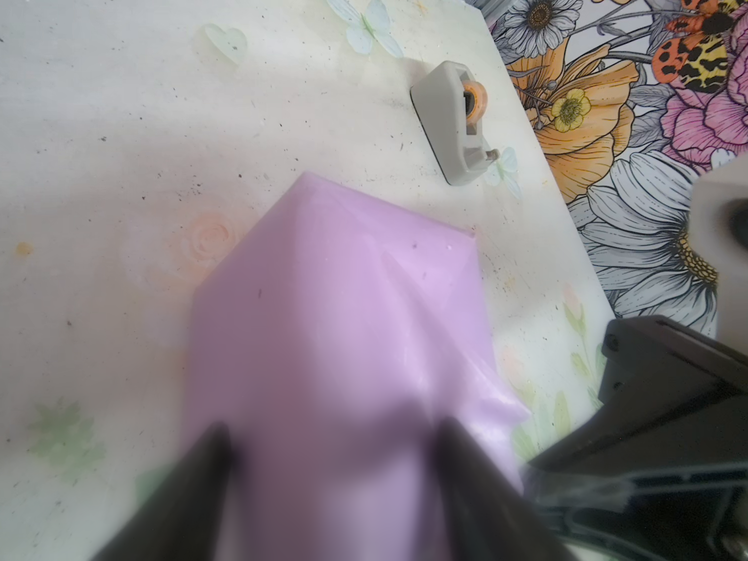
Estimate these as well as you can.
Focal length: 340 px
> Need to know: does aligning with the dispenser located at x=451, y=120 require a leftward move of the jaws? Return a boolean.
False
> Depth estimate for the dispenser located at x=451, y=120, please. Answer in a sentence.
It's roughly 35.9 centimeters from the lens.
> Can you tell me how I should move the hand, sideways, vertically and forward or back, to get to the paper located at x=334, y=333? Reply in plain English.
0.1 centimeters right, 3.3 centimeters up and 0.4 centimeters forward from the fingertips.
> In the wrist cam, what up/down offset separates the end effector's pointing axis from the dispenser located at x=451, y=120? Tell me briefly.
Approximately 4.0 centimeters up.
